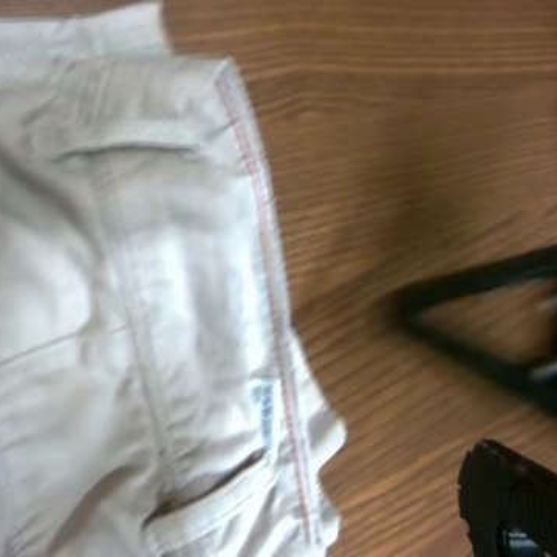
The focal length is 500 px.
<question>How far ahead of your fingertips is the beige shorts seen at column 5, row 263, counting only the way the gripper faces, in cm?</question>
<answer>10.1 centimetres</answer>
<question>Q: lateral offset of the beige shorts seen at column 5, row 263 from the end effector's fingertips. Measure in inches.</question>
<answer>3.2 inches to the left</answer>
